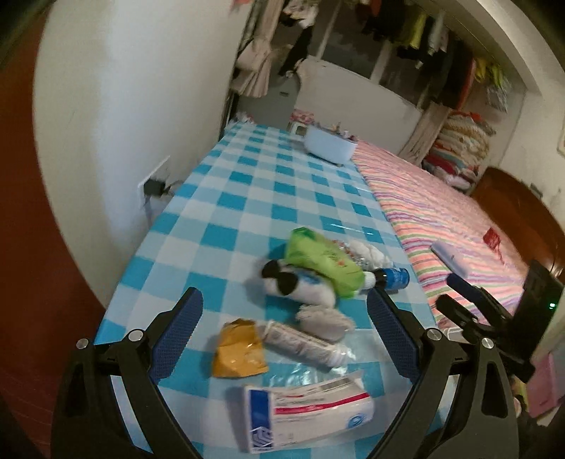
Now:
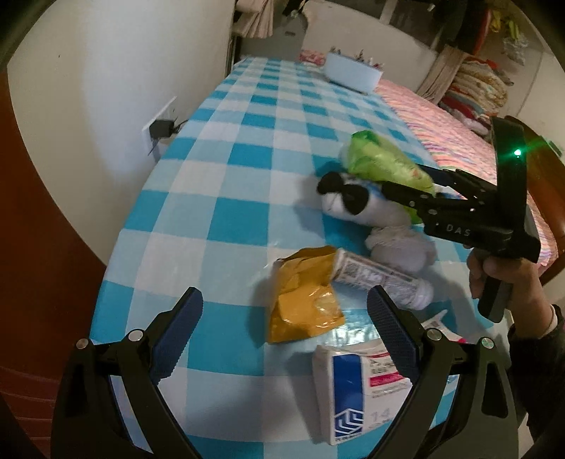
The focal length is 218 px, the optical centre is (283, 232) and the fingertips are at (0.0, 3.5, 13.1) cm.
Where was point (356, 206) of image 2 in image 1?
[286, 289]
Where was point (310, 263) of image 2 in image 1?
[240, 329]
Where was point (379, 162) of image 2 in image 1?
[309, 255]
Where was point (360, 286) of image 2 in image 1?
[283, 347]
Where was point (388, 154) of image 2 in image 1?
[320, 246]
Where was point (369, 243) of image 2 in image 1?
[296, 316]
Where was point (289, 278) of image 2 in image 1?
[226, 336]
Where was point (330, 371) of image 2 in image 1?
[247, 401]
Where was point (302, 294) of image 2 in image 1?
[237, 348]
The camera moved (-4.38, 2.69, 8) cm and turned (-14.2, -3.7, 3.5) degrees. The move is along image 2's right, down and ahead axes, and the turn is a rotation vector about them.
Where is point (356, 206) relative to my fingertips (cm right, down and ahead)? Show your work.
Match in image 1: (286, 289)
Lens distortion: small
With the camera's turn undone = (286, 289) rotated by (14.2, 3.7, -3.5) degrees = (302, 233)
Shift in x = 302 - 356 = -54 px
Pixels from centre = 302 - 283 = 19 px
Depth = (focal length * move right - pixels from centre * move ahead) / shift = (218 * (-4.38) - 19 * 8) / (-54) = (-954.84 - 152) / (-54) = -1106.84 / (-54) = 20.5 cm
Right of the camera: about 7.2 cm
Down from the camera: about -2.5 cm
Offset = (right, down, depth) - fingertips = (7.2, -2.5, 20.5) - (0.0, 3.5, 13.1) = (7.2, -6.0, 7.4) cm
Between the fingers? no
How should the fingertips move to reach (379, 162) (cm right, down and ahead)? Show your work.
Match in image 1: (309, 255)
Lens distortion: too large to triangulate
Depth by eye: about 19.1 cm
Right of the camera: about 9.4 cm
Down from the camera: about -6.9 cm
Offset = (right, down, depth) - fingertips = (9.4, -6.9, 19.1) - (0.0, 3.5, 13.1) = (9.4, -10.4, 6.0) cm
Between the fingers? no
